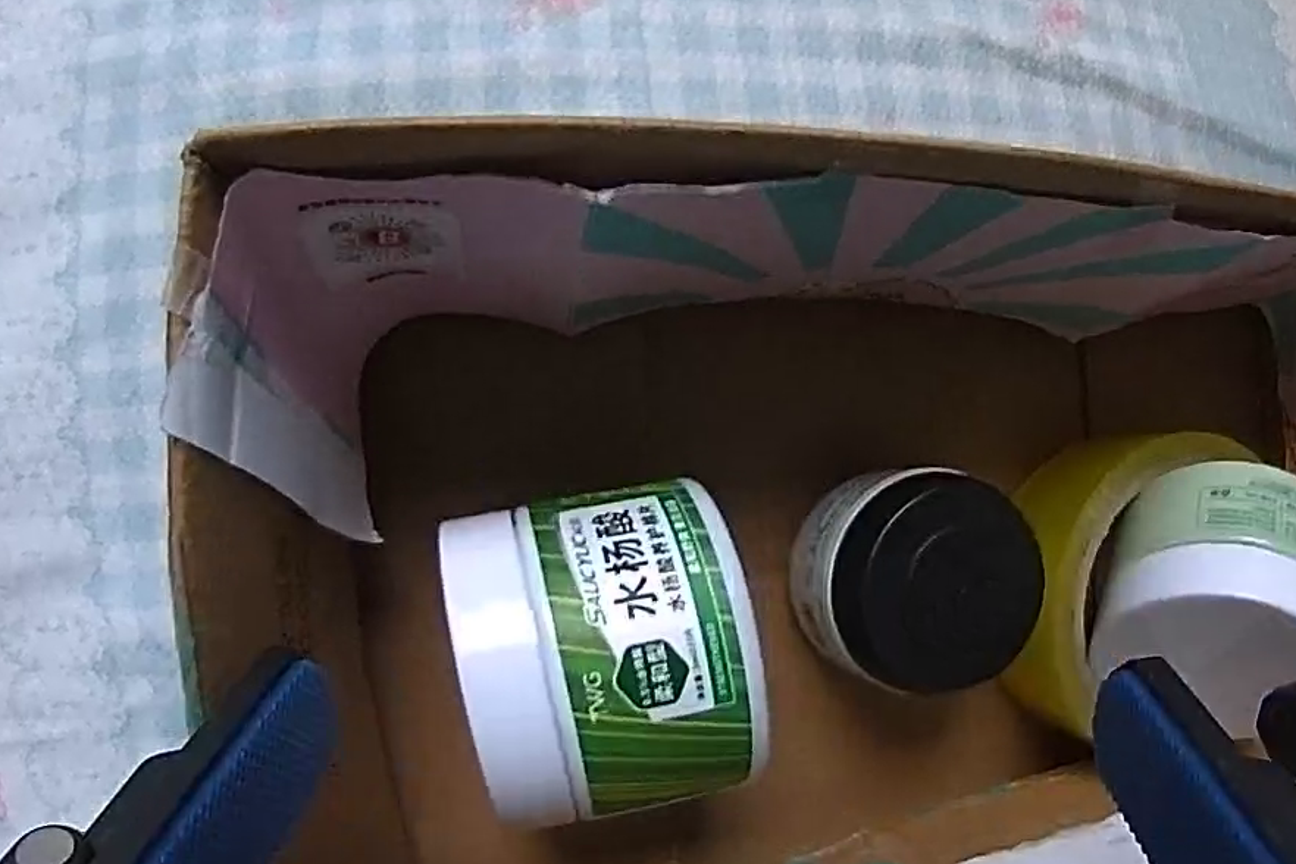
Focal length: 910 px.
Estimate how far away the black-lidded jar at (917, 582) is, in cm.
20.5
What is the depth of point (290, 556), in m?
0.148
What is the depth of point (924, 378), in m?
0.239
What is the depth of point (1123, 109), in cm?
26.7
